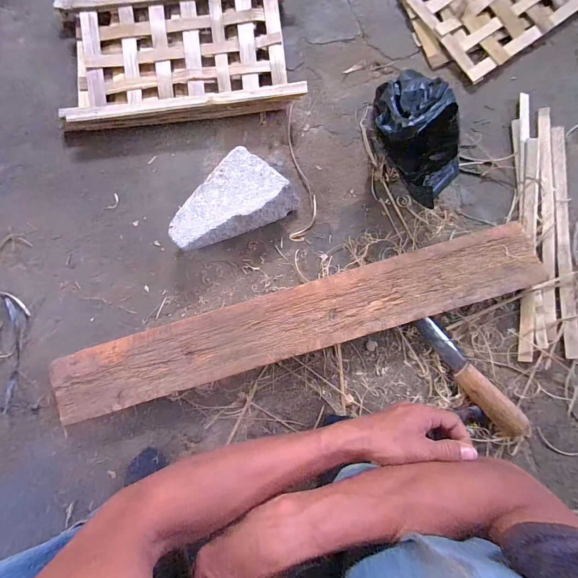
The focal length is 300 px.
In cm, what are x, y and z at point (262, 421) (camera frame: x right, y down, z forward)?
(-4.6, 23.4, 53.3)

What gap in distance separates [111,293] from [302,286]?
0.349 metres

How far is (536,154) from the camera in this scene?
55.1 cm

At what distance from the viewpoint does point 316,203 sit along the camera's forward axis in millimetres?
555

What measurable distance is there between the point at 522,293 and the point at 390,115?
1.249ft

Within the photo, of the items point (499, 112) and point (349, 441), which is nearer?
point (349, 441)

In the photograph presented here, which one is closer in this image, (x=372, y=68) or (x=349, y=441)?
(x=349, y=441)

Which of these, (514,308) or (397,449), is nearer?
(397,449)

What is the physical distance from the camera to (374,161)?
22.06 inches

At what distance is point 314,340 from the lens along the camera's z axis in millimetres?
494

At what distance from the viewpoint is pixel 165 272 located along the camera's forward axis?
21.74 inches

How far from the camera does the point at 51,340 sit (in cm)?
54.0

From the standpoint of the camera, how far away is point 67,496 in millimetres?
523

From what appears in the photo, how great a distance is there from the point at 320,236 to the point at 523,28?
546mm

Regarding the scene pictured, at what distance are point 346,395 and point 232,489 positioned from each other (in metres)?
0.288

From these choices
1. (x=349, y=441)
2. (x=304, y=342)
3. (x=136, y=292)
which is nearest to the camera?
(x=349, y=441)

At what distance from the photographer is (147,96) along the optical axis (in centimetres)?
53.6

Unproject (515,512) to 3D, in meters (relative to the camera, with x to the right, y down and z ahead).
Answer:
(0.185, 0.182, 0.247)

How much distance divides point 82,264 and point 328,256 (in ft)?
1.478

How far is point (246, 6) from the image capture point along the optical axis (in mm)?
545

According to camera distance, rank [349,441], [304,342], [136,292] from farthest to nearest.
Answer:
[136,292] > [304,342] > [349,441]

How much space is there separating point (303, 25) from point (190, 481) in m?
0.757

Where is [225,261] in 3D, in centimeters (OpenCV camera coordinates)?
(-11.6, -5.0, 55.1)
